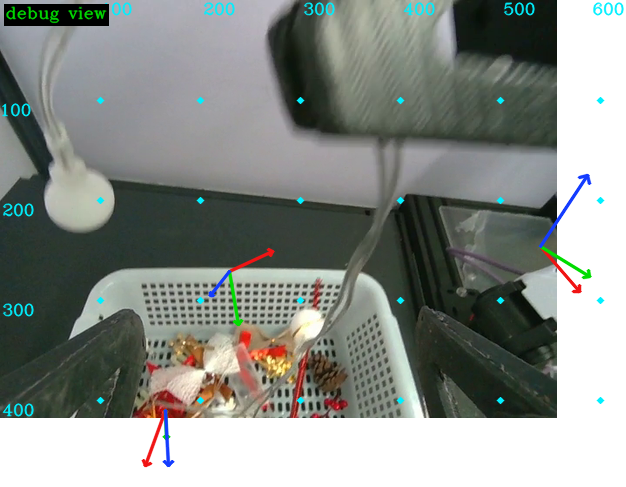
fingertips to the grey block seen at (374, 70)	7.7 cm
